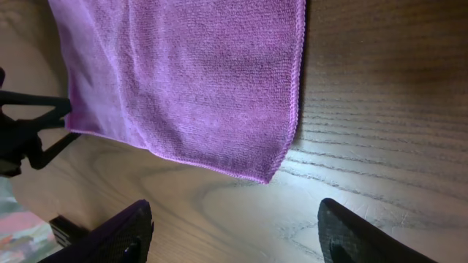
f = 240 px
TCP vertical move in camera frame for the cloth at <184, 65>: up
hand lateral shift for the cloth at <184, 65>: 1.5 in left
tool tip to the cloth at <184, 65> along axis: 4.8 in
